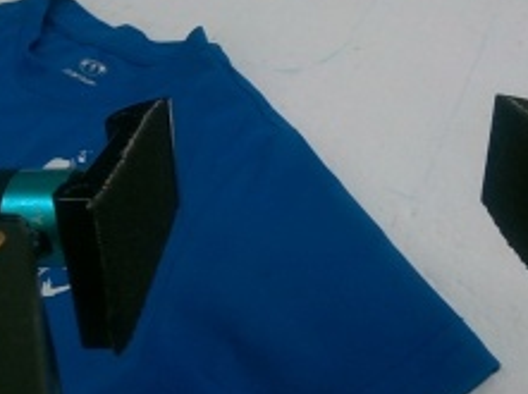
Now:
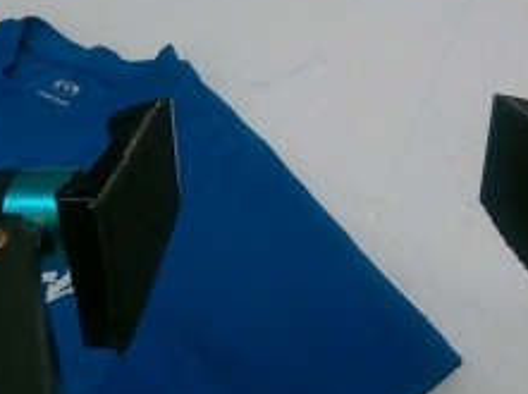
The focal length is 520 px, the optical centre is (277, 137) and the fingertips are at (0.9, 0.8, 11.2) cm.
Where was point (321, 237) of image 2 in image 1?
[355, 233]
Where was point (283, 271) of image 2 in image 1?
[315, 266]
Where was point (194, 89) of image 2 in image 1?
[225, 74]
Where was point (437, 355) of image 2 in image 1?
[474, 359]
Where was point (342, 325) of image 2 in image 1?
[377, 324]
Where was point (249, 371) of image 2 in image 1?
[280, 366]
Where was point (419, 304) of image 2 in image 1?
[455, 305]
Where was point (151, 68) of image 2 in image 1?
[180, 49]
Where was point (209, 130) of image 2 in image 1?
[239, 116]
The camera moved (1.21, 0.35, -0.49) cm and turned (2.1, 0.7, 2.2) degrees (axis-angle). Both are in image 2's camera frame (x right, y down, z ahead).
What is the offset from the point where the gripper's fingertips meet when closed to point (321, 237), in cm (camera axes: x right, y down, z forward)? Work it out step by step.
Match in image 1: (355, 233)
Lens distortion: small
Without the rotation = (355, 233) rotated by (-2.1, -0.7, -2.2) degrees = (353, 250)
Shift in x = 353 − 321 = 32 px
Pixels from centre = 353 − 277 = 76 px
Depth = (focal length × move right − pixels from centre × move ahead) / shift = (520 × 1.21 − 76 × (-0.49)) / 32 = (629.2 − (-37.24)) / 32 = 666.44 / 32 = 20.8 cm
Right of the camera = (x − centre x) × depth / focal length = (321 − 277) × 20.8 / 520 = 1.8 cm
Down from the camera = (y − centre y) × depth / focal length = (237 − 137) × 20.8 / 520 = 4.0 cm
From the fingertips = (right, down, depth) − fingertips = (1.8, 4.0, 20.8) − (0.9, 0.8, 11.2) = (0.9, 3.2, 9.6) cm
Would the fingertips close on that exact spot? no
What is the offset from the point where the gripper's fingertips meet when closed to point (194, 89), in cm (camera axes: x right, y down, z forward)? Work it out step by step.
Match in image 1: (225, 74)
Lens distortion: small
Without the rotation = (225, 74) rotated by (-2.1, -0.7, -2.2) degrees = (217, 95)
Shift in x = 217 − 194 = 23 px
Pixels from centre = 217 − 277 = -60 px
Depth = (focal length × move right − pixels from centre × move ahead) / shift = (520 × 1.21 − (-60) × (-0.49)) / 23 = (629.2 − 29.4) / 23 = 599.8 / 23 = 26.1 cm
Right of the camera = (x − centre x) × depth / focal length = (194 − 277) × 26.1 / 520 = -4.2 cm
Down from the camera = (y − centre y) × depth / focal length = (89 − 137) × 26.1 / 520 = -2.4 cm
From the fingertips = (right, down, depth) − fingertips = (-4.2, -2.4, 26.1) − (0.9, 0.8, 11.2) = (-5.1, -3.2, 14.9) cm
Would the fingertips close on that exact spot? no
